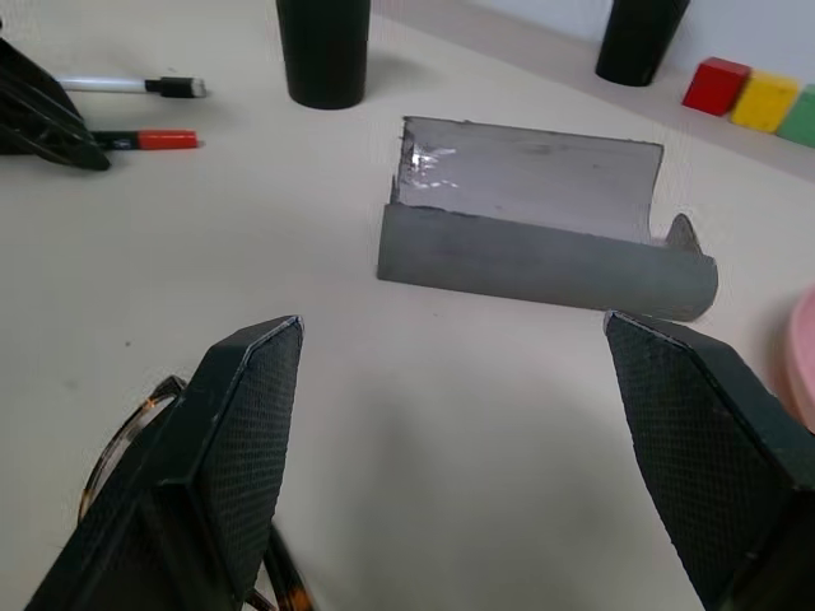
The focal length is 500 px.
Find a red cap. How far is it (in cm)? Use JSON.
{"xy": [150, 139], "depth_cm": 30.0}
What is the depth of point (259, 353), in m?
0.077
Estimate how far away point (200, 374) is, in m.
0.069
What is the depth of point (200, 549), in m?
0.061
